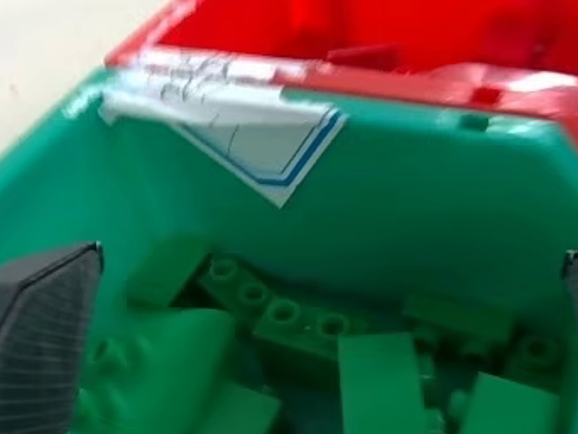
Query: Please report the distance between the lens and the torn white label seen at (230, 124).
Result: 193 mm
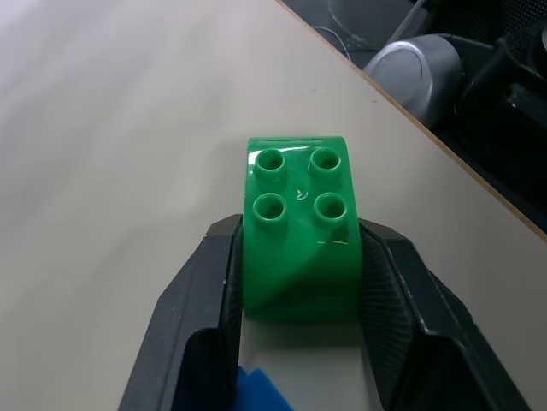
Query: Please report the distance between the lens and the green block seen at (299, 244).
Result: 84 mm
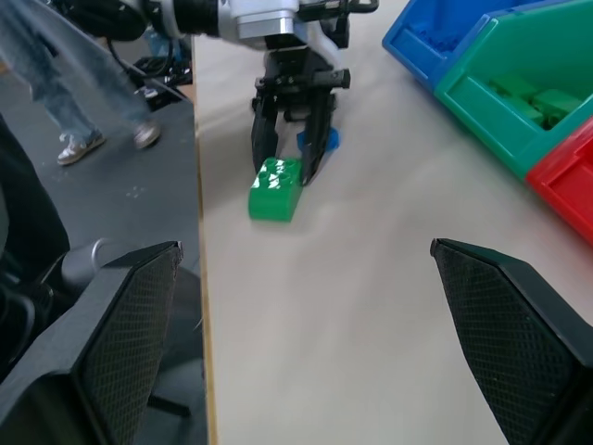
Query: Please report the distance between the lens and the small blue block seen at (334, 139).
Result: 307 mm
